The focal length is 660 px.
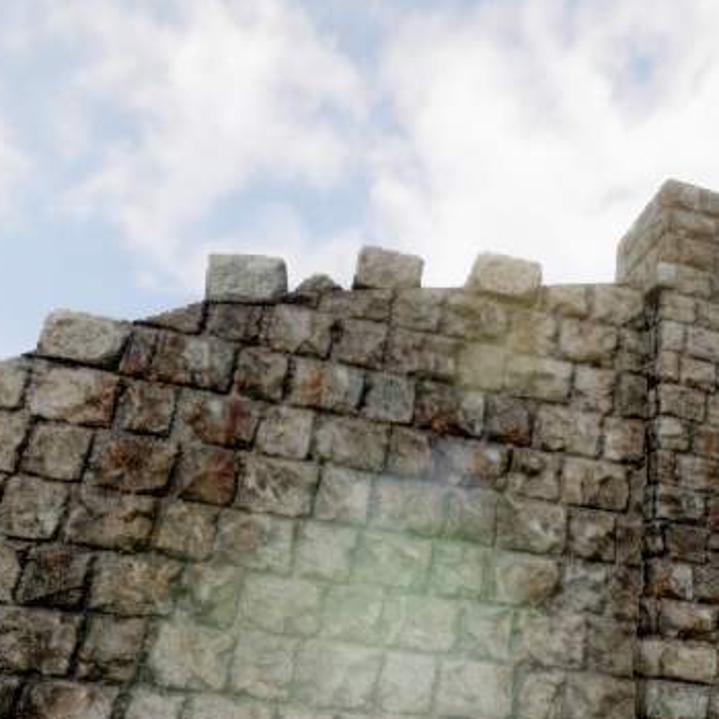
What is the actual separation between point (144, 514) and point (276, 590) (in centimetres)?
122

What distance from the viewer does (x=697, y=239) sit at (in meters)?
6.51

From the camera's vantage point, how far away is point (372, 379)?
6068 millimetres

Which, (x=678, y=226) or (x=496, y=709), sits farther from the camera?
(x=678, y=226)

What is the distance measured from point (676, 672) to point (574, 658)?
0.85 metres

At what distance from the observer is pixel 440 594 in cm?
540

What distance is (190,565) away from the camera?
5.41m

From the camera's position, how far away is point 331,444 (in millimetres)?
5828

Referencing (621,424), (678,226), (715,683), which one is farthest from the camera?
(678,226)

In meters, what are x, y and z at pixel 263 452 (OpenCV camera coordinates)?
(-0.78, 0.82, 5.77)

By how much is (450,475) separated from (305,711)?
224cm

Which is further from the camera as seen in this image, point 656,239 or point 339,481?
point 656,239

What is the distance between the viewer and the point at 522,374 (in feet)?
20.2

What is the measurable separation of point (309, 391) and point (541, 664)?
312 cm

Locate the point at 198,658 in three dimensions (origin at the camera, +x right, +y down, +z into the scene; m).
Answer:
(-1.21, 2.33, 5.16)

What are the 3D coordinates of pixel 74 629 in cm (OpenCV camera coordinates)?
(-210, 206, 520)

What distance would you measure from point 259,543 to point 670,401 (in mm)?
3929

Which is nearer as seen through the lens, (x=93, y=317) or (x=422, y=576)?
(x=422, y=576)

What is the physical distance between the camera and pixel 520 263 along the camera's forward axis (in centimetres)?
653

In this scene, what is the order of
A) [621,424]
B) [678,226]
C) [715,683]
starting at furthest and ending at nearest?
[678,226] → [621,424] → [715,683]

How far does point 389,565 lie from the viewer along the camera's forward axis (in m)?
5.47

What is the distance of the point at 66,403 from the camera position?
5.82 m

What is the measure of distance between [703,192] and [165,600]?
6.52 m
